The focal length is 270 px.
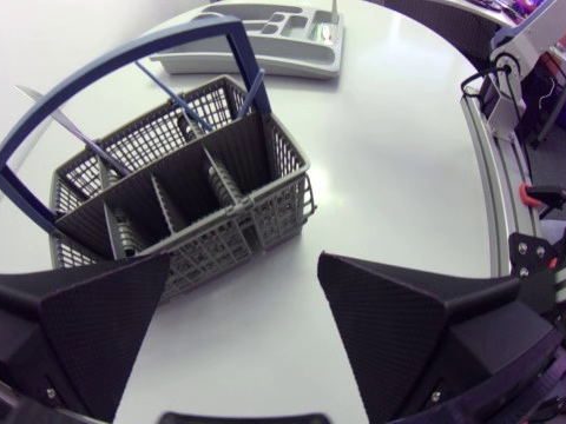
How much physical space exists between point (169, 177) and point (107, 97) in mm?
427

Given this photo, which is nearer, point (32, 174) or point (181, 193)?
point (181, 193)

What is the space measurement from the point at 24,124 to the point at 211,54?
0.364m

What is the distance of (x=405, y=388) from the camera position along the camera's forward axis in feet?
0.170

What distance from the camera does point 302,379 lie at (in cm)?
21.9

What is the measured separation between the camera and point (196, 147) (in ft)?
0.673

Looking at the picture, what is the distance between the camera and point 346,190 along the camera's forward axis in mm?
311

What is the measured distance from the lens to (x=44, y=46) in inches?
13.64

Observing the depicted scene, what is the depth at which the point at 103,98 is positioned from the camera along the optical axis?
1.482 feet

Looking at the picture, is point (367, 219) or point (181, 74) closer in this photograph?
point (367, 219)

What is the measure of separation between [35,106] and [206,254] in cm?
16.9

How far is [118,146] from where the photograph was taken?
234 millimetres

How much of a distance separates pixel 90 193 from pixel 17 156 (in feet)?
1.401

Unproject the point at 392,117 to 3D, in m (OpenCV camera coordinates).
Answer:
(0.170, -0.139, 0.365)

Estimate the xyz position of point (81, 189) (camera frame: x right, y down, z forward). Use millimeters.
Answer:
(-221, -22, 234)

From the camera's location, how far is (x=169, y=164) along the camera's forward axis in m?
0.203

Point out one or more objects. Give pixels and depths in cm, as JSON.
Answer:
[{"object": "basket", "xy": [183, 193], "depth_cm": 23.4}]

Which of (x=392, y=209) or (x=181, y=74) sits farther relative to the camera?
(x=181, y=74)
